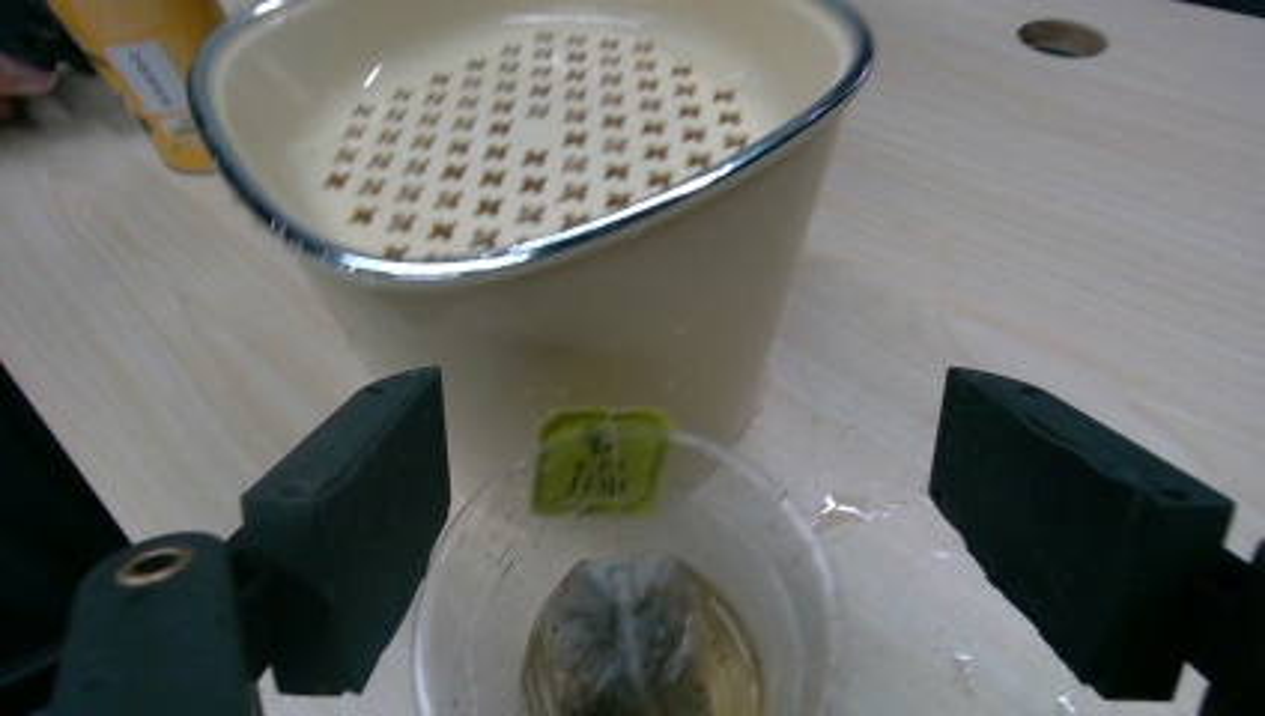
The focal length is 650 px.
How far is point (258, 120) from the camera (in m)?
0.161
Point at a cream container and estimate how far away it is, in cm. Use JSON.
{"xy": [598, 299], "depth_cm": 12.8}
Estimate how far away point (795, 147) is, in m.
0.127
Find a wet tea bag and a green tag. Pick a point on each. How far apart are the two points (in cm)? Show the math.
Wet tea bag: pixel (633, 639), depth ~ 14.6 cm
Green tag: pixel (601, 457), depth ~ 13.3 cm
Gap in the image plane ~ 4.4 cm
Depth gap = 14.6 - 13.3 = 1.3 cm
Straight-line distance = sqrt(gap in the image plane**2 + depth gap**2) = sqrt(4.4**2 + 1.3**2) = 4.6 cm
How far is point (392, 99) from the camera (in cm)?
19.1
